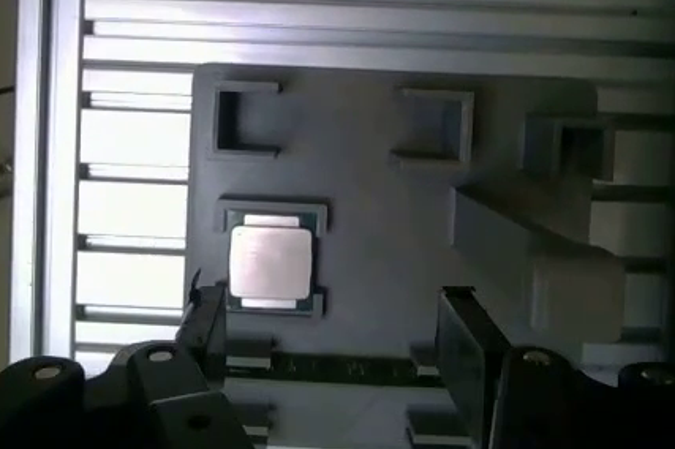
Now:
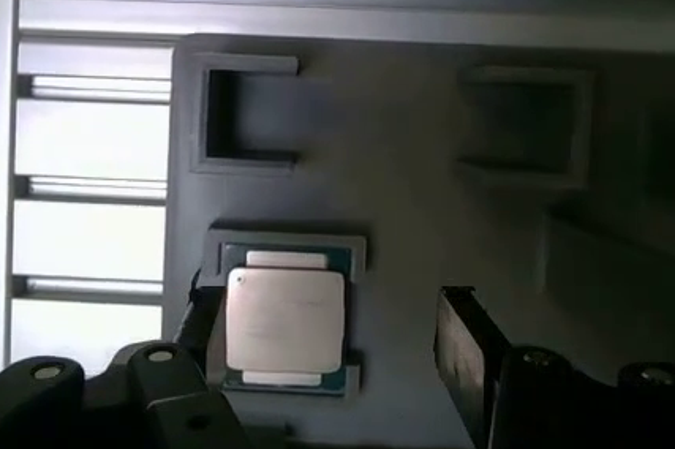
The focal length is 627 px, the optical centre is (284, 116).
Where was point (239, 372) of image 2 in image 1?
[238, 298]
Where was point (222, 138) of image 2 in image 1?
[227, 134]
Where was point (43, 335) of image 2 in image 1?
[99, 277]
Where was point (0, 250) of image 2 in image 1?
[69, 216]
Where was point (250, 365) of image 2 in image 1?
[246, 294]
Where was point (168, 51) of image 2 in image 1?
[189, 75]
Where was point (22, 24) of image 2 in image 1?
[85, 56]
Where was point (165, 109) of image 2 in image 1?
[187, 116]
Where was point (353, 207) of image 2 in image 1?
[319, 185]
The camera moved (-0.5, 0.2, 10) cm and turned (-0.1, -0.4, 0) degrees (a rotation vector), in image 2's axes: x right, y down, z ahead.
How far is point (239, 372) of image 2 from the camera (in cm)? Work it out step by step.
Same point in image 1: (238, 298)
Lens distortion: small
With the camera's turn undone = (238, 298) rotated by (0.1, 0.4, 0) degrees = (242, 297)
Disparity in y = 297 - 372 = -75 px
Pixels from centre = 297 - 116 = 181 px
Depth = (focal length * move down - pixels from centre * move ahead) / disparity = (627 * 0.2 - 181 * 10) / (-75) = (125.4 - 1810) / (-75) = -1684.6 / (-75) = 22.5 cm
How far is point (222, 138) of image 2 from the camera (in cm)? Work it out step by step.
Same point in image 1: (227, 134)
Lens distortion: small
With the camera's turn undone = (227, 134) rotated by (0.1, 0.4, 0) degrees = (231, 133)
Disparity in x = 231 - 222 = 9 px, too small to triangulate
Depth ~ 22.2 cm
